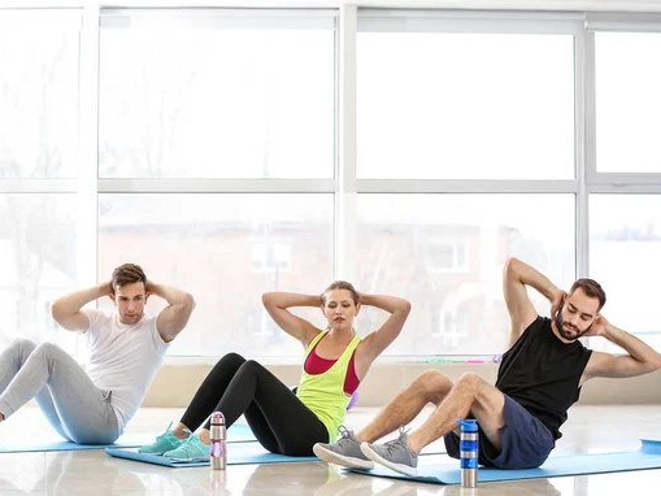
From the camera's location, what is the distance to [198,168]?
798cm

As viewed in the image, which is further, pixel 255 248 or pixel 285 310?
pixel 255 248

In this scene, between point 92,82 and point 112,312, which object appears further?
point 92,82

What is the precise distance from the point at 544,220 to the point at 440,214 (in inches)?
30.6

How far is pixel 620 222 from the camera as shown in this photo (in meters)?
8.37

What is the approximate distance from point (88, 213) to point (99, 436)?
9.72 feet

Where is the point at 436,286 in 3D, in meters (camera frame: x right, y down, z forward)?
(0.78, 0.28, 8.18)

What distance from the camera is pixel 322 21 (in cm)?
803

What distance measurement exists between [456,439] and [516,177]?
4.11 metres

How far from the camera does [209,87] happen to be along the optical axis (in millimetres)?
8010

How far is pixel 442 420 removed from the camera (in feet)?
13.5

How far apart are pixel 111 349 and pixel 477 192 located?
3666 mm

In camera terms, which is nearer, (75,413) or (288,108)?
(75,413)

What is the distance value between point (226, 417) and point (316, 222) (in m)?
3.69

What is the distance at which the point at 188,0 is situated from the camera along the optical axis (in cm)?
778

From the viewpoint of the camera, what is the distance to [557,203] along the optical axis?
8279 mm

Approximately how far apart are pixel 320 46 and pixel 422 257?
170cm

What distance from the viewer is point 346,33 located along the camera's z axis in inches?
311

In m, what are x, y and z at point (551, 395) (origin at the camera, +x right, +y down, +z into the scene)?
(0.87, 0.58, 4.42)

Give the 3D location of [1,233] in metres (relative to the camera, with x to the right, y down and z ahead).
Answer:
(-2.34, -0.11, 7.94)

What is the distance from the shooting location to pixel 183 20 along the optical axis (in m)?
7.93
